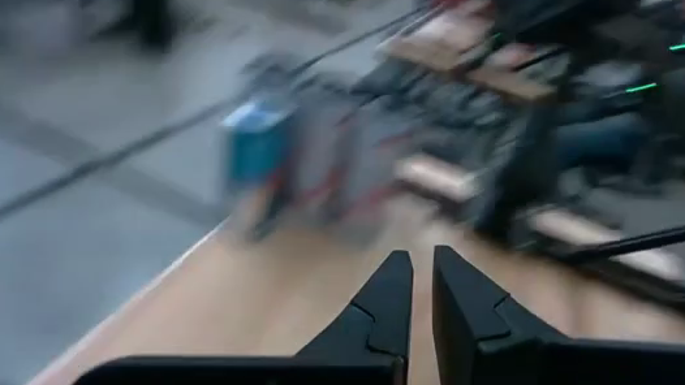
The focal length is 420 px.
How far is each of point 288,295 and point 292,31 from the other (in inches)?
165.05

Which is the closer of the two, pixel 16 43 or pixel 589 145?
pixel 589 145

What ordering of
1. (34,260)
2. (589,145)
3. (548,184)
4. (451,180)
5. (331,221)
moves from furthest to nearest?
(589,145), (34,260), (451,180), (548,184), (331,221)

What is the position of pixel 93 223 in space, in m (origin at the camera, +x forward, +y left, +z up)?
(1.749, 0.993, -0.123)

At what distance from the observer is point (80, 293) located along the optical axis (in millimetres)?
1482

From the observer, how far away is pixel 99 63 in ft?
9.560

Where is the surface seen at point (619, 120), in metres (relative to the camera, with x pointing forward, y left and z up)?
(1.759, -1.214, 0.318)

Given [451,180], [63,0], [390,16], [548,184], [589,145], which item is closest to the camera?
[548,184]

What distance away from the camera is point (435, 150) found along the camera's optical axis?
2643 millimetres

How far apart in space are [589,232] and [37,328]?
157.2 cm

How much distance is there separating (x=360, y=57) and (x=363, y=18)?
56.30 inches

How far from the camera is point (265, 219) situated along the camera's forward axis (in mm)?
425

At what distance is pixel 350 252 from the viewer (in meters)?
0.447

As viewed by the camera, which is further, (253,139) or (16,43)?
(16,43)

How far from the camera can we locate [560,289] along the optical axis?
66.9 centimetres

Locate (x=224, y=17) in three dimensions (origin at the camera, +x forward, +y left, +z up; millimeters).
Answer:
(4147, 1125, 1684)

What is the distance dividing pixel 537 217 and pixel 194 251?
636 millimetres

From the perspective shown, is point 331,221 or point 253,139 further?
point 331,221

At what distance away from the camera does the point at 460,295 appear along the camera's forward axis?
0.075 meters

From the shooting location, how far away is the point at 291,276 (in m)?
0.406

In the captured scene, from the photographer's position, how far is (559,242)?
73.3 centimetres

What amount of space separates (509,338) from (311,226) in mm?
410

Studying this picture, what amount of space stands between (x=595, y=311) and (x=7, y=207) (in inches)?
80.49
